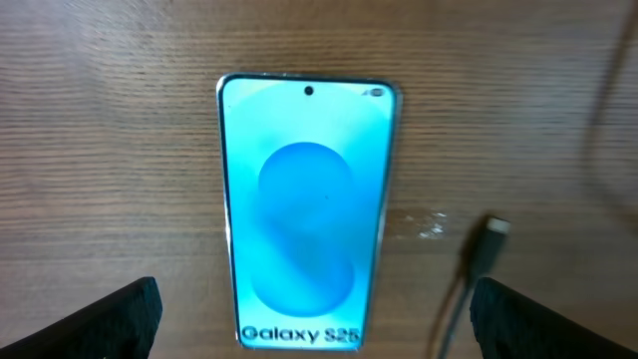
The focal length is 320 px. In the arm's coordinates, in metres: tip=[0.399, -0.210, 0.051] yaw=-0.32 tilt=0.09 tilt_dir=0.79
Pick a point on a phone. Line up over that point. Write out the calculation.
Phone: at (306, 126)
Where the gripper would land: (312, 212)
Error right in the image: about -0.003 m
Error up in the image: about 0.039 m
Image right, in the arm's axes = (cos(yaw), sin(yaw)) = (cos(-0.32), sin(-0.32)) = (0.949, -0.315)
Image up, in the arm's axes = (-sin(yaw), cos(yaw)) = (0.315, 0.949)
Move = error right * image right + error up * image up = -0.003 * (0.949, -0.315) + 0.039 * (0.315, 0.949) = (0.009, 0.038) m
Goal = tip + move = (0.399, -0.210) + (0.009, 0.038) = (0.408, -0.172) m
Length of the move = sqrt(0.009^2 + 0.038^2) = 0.039 m
Already lined up (within 0.02 m)? 0.039 >= 0.02, so no
